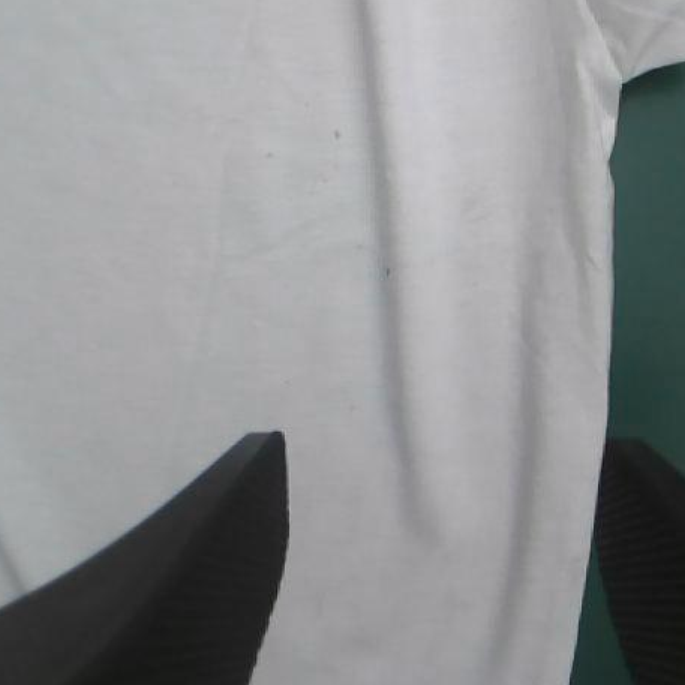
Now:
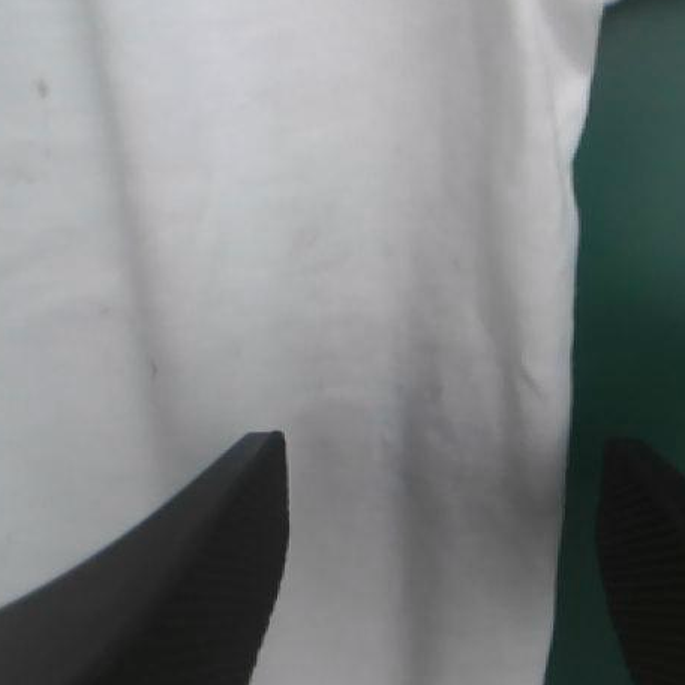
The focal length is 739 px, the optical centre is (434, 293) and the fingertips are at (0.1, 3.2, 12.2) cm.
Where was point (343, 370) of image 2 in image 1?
[488, 274]
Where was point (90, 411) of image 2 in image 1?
[346, 302]
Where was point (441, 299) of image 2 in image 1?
[543, 228]
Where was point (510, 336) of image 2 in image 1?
[581, 240]
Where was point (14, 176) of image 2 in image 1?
[317, 178]
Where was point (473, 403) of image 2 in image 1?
[562, 281]
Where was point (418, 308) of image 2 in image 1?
[529, 237]
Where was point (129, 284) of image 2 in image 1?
[375, 232]
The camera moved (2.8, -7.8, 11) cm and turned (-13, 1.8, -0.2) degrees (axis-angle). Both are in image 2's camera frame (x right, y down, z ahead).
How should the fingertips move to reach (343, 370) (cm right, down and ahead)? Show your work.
Same point in image 1: (488, 274)
Lens distortion: small
Without the rotation = (488, 274) rotated by (13, -1.8, 0.2) degrees = (466, 103)
Disparity in y = 103 - 370 = -267 px
Pixels from centre = 103 - 293 = -190 px
Depth = (focal length * move down - pixels from centre * move ahead) / disparity = (739 * (-7.8) - (-190) * 11) / (-267) = (-5764.2 - (-2090)) / (-267) = -3674.2 / (-267) = 13.8 cm
Right of the camera = (x - centre x) * depth / focal length = (343 - 434) * 13.8 / 739 = -1.7 cm
Down from the camera = (y - centre y) * depth / focal length = (370 - 293) * 13.8 / 739 = 1.4 cm
From the fingertips = (right, down, depth) - fingertips = (-1.7, 1.4, 13.8) - (0.1, 3.2, 12.2) = (-1.8, -1.8, 1.6) cm
Between the fingers? no
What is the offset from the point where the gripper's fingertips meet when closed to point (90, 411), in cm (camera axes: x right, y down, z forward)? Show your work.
Same point in image 1: (346, 302)
Lens distortion: small
Without the rotation = (346, 302) rotated by (13, -1.8, 0.2) degrees = (320, 131)
Disparity in y = 131 - 411 = -280 px
Pixels from centre = 131 - 293 = -162 px
Depth = (focal length * move down - pixels from centre * move ahead) / disparity = (739 * (-7.8) - (-162) * 11) / (-280) = (-5764.2 - (-1782)) / (-280) = -3982.2 / (-280) = 14.2 cm
Right of the camera = (x - centre x) * depth / focal length = (90 - 434) * 14.2 / 739 = -6.6 cm
Down from the camera = (y - centre y) * depth / focal length = (411 - 293) * 14.2 / 739 = 2.3 cm
From the fingertips = (right, down, depth) - fingertips = (-6.6, 2.3, 14.2) - (0.1, 3.2, 12.2) = (-6.7, -0.9, 2.0) cm
Between the fingers? no
